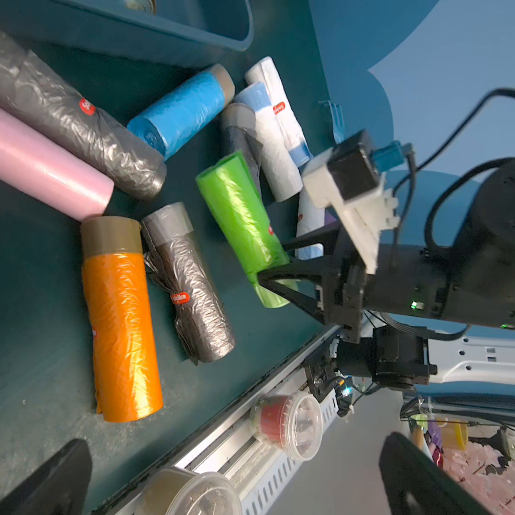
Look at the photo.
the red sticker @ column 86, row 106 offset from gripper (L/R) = Left by 4 inches.
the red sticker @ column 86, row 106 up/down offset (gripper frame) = Up by 4 inches.
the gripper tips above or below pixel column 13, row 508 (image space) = Above.
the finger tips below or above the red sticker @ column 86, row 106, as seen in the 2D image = Below.
